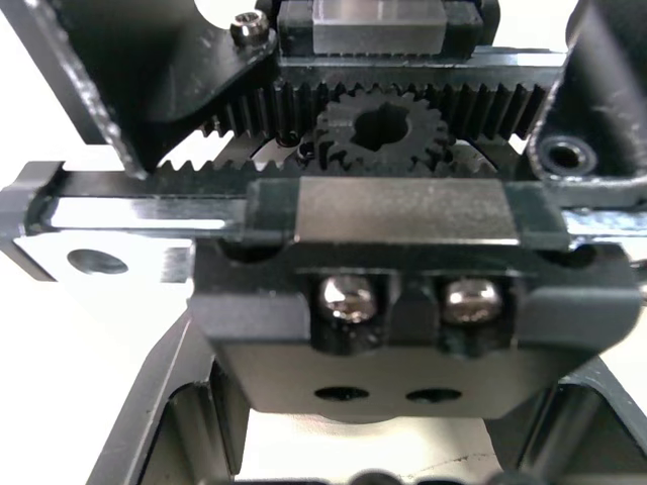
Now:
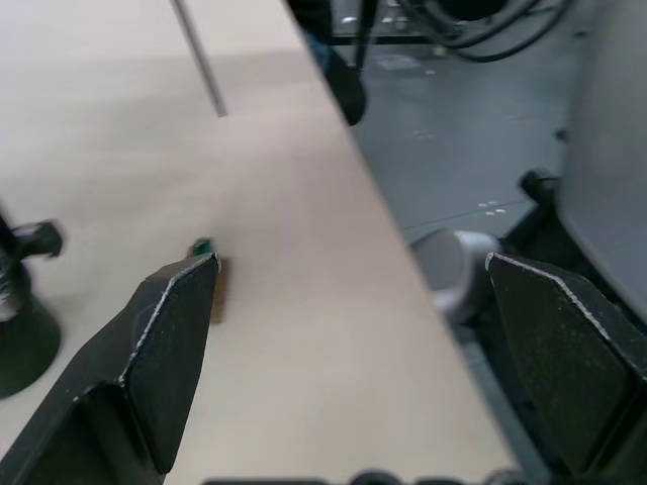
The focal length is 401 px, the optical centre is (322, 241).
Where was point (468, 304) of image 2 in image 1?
out of view
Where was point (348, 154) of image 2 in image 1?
out of view
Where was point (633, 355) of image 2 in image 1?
on the gripper
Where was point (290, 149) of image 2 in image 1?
out of view
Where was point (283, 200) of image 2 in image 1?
out of view
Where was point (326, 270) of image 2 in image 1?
out of view
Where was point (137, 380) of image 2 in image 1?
on the gripper
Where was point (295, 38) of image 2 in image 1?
out of view
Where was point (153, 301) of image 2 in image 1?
on the gripper
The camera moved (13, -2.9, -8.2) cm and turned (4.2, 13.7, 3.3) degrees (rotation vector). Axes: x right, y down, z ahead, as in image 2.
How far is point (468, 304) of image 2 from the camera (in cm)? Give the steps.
Same point in image 1: out of view, so can't triangulate
Depth by eye ≈ 36.1 cm
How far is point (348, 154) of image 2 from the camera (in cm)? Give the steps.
Same point in image 1: out of view, so can't triangulate
Depth by eye ≈ 29.6 cm
